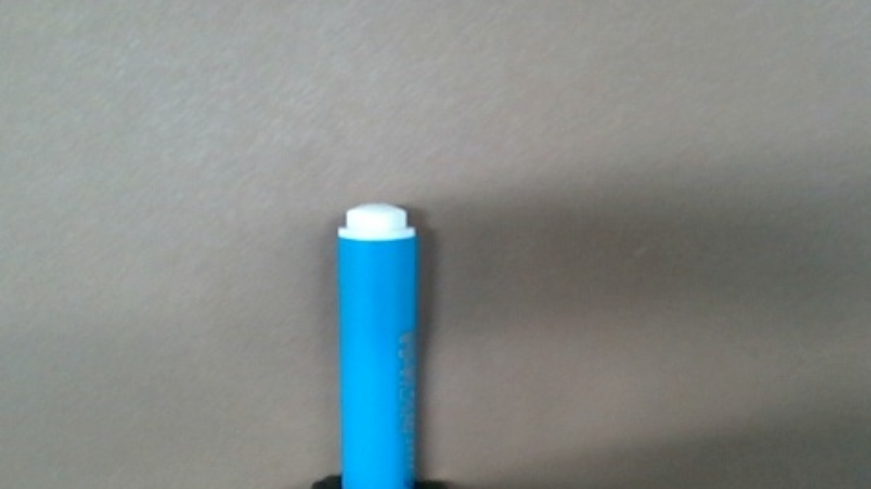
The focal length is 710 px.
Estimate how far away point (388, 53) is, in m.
0.145
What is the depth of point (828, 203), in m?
0.141
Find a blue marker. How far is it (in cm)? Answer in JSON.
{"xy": [378, 241], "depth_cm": 13.7}
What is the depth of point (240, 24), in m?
0.147
